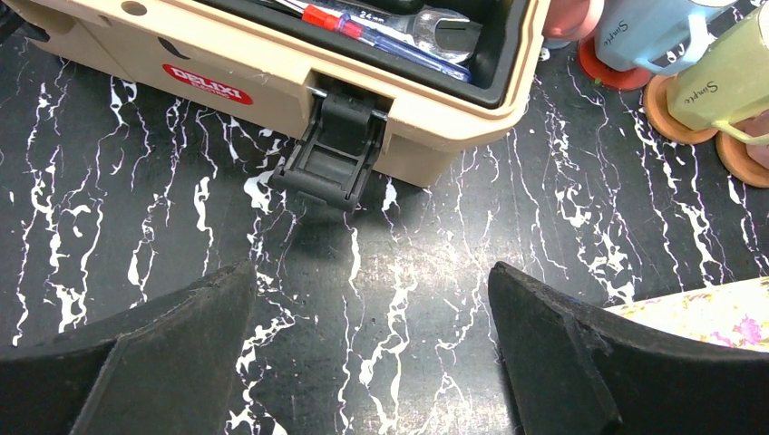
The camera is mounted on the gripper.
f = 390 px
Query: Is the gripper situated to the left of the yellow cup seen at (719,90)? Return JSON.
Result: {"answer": true}
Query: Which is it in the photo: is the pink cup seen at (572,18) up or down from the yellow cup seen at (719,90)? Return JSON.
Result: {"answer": "up"}
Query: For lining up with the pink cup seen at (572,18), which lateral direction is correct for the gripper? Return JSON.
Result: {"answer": "right"}
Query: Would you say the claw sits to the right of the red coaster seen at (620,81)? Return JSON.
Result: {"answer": false}
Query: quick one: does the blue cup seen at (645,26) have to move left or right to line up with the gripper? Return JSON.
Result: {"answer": "left"}
